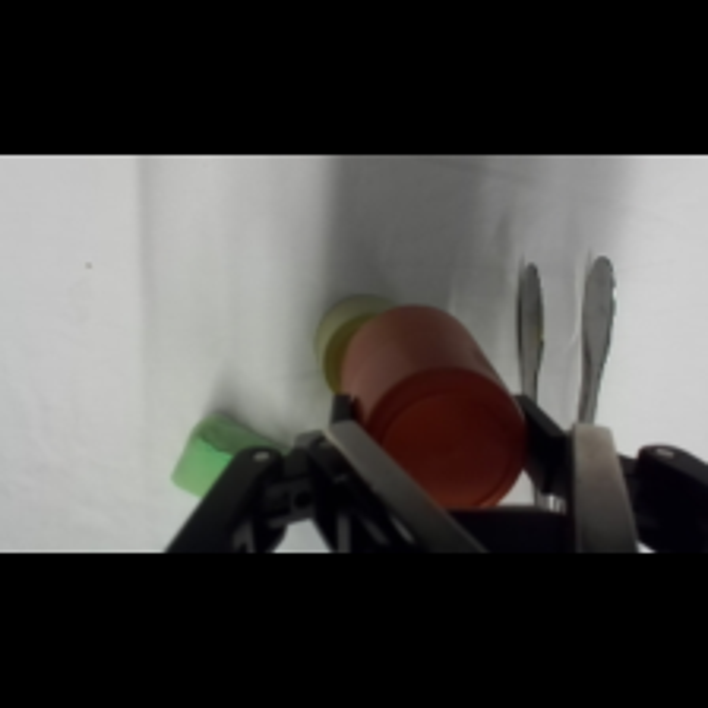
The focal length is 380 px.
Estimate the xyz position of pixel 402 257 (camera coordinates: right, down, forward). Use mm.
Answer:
(37, -78, 293)

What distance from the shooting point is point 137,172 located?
27.8 centimetres

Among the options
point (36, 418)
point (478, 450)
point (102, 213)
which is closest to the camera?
point (478, 450)

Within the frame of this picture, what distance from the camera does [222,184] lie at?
281 mm

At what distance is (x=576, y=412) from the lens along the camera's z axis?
317 millimetres

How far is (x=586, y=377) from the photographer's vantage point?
308 millimetres

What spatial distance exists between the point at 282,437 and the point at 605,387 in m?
0.268

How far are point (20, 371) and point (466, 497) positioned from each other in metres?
0.342

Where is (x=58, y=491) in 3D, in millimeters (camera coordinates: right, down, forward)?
(-242, 109, 312)

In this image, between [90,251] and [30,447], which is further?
[30,447]

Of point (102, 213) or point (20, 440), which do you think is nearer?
point (102, 213)

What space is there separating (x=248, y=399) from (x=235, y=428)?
2.9 centimetres

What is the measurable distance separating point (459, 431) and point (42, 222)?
33.0 centimetres

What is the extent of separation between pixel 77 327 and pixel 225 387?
0.395ft

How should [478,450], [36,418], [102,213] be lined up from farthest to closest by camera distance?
1. [36,418]
2. [102,213]
3. [478,450]

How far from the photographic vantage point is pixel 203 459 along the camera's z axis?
24.2 cm

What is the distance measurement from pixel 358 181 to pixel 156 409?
23.7 cm

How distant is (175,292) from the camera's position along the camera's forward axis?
0.291 m

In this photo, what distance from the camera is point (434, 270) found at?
29.6 centimetres

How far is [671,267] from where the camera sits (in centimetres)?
30.2

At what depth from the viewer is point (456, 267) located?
296mm

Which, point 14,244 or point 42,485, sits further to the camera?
point 42,485

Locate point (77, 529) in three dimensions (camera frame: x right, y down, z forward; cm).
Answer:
(-23.1, 14.2, 31.7)
